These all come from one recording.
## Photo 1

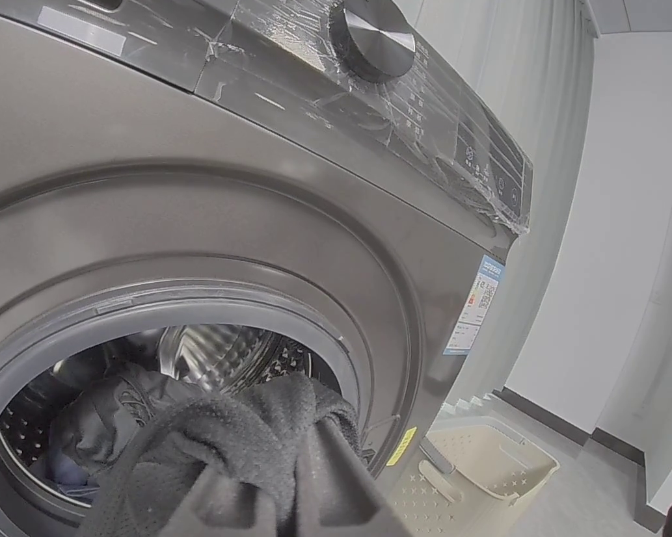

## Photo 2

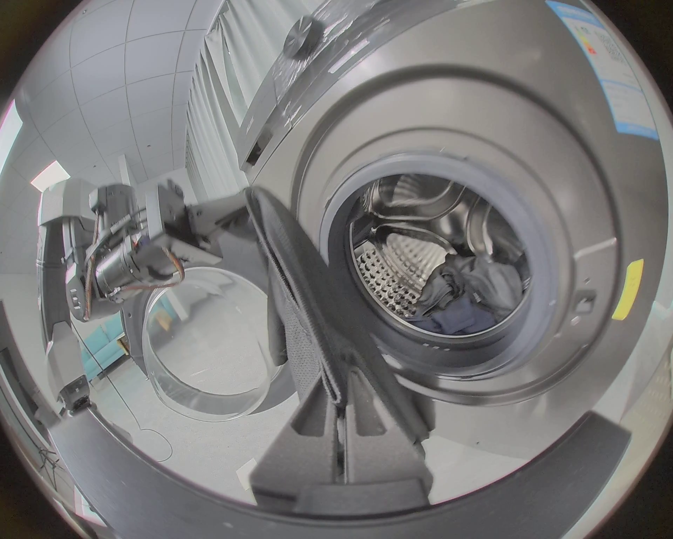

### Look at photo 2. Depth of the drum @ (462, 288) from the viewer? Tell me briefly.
The camera is 0.335 m from the drum @ (462, 288).

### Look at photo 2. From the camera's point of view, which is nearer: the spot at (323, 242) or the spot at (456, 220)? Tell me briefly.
I'd say the spot at (323, 242).

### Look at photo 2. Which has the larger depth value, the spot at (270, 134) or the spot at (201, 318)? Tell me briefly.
The farther one is the spot at (201, 318).

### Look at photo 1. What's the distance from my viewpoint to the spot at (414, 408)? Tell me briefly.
Roughly 0.363 m from the viewpoint.

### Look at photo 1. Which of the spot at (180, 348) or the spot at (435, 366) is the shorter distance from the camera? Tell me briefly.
I'd say the spot at (435, 366).

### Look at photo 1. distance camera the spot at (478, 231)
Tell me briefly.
Somewhere near 0.315 m.

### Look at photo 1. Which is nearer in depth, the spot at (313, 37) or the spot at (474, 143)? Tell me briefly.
The spot at (313, 37) is nearer.

